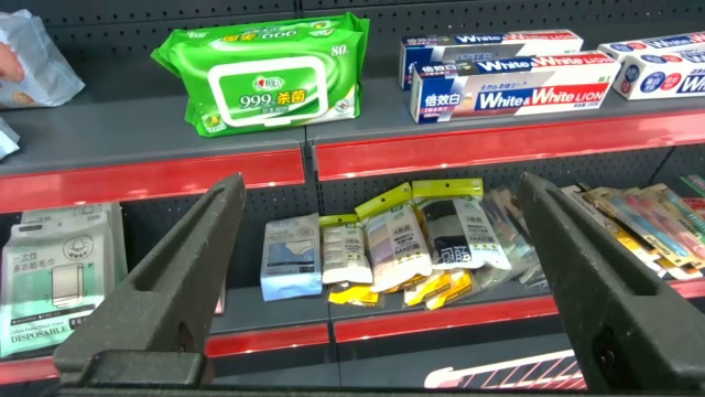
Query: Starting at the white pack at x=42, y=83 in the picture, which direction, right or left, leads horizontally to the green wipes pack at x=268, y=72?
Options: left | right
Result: right
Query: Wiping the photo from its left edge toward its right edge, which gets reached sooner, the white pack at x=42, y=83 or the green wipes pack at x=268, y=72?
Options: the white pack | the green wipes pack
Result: the white pack
